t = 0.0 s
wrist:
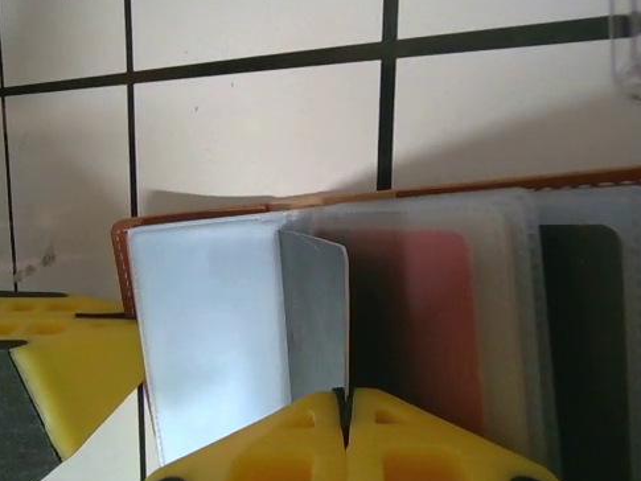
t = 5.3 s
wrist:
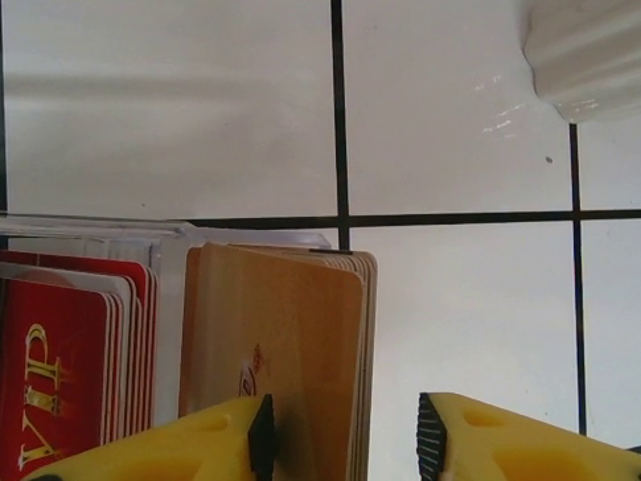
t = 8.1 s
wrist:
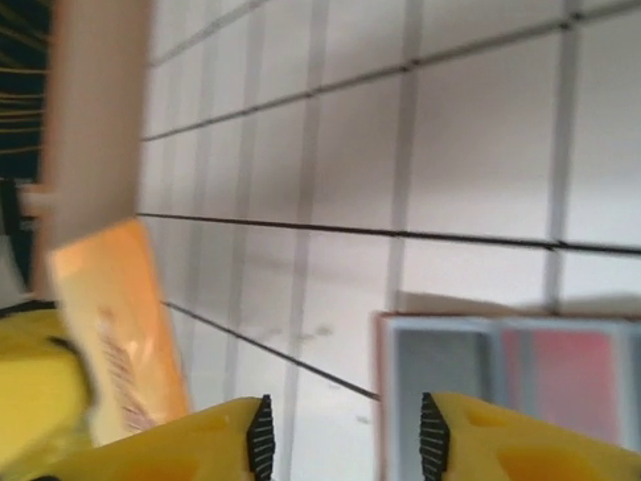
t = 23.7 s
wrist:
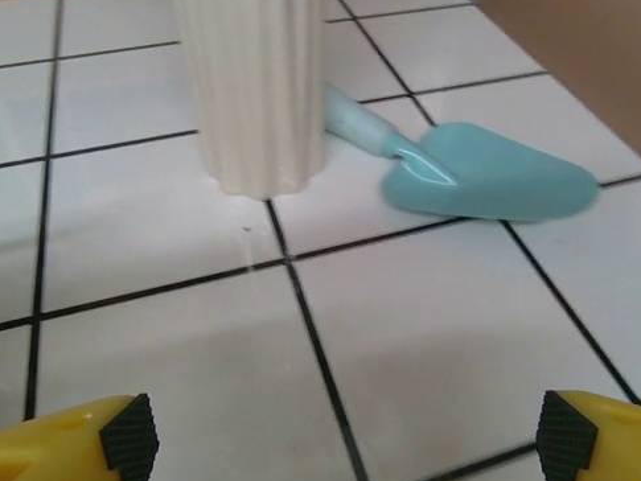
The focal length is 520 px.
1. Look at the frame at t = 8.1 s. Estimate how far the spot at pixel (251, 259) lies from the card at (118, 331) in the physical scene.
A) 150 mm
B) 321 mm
B
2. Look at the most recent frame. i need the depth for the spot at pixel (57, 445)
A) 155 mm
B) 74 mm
B
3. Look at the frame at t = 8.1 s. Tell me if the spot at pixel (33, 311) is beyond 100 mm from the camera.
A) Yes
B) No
A
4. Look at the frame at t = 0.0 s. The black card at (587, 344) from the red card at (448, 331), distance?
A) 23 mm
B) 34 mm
A
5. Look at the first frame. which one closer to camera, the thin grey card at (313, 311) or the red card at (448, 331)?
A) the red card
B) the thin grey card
A
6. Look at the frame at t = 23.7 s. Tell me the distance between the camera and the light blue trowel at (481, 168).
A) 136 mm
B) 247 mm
B
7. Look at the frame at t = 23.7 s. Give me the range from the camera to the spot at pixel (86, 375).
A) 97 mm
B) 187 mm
B
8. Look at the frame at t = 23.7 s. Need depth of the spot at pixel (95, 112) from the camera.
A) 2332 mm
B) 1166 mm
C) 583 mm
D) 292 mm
D
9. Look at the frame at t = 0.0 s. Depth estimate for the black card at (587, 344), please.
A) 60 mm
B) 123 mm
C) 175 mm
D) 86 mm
D
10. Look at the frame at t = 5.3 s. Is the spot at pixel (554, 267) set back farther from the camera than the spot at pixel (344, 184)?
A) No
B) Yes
B
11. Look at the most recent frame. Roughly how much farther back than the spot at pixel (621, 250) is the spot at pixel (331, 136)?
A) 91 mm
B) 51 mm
B
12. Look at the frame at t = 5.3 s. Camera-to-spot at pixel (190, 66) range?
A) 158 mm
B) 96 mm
A
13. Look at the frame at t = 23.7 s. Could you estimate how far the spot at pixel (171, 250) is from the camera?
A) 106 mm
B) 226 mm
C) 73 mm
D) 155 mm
B
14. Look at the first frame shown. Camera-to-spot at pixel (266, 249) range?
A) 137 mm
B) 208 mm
A
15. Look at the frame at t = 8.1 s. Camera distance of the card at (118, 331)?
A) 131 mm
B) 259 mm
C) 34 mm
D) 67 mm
A
